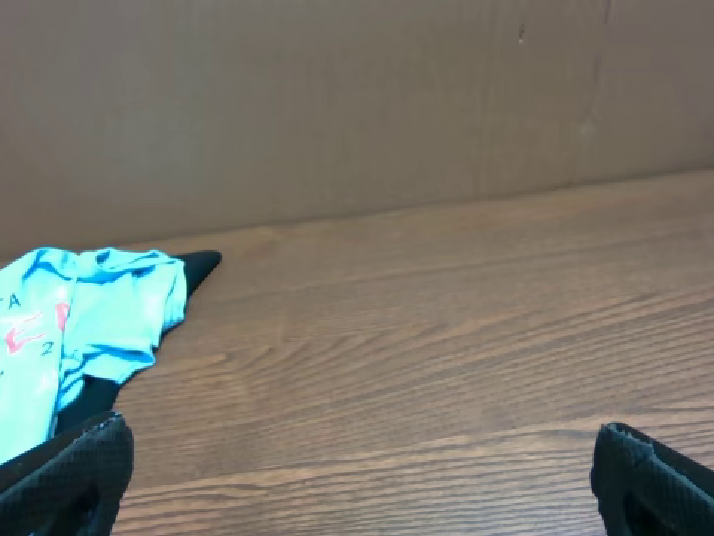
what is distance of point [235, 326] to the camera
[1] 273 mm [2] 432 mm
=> 2
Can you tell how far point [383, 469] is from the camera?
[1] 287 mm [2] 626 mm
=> 1
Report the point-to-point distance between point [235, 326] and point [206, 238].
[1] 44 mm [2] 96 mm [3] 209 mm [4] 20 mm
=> 3
